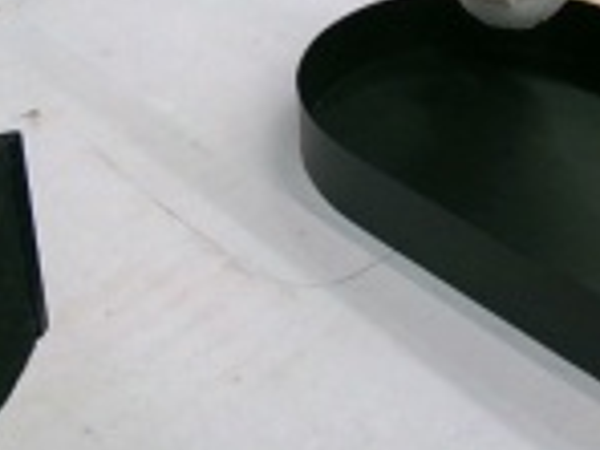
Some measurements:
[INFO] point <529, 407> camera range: 0.25 meters.
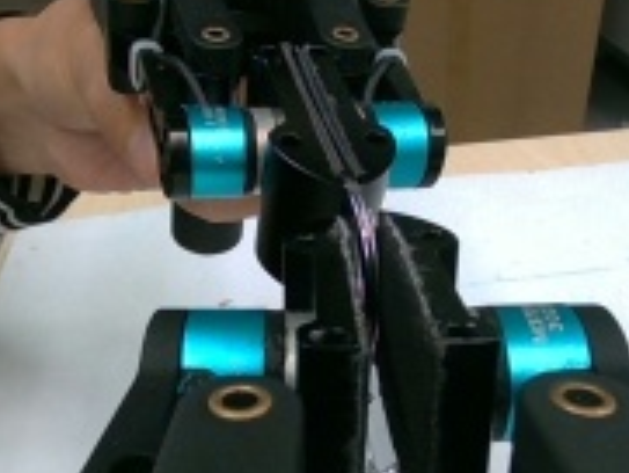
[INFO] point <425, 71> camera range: 1.99 meters.
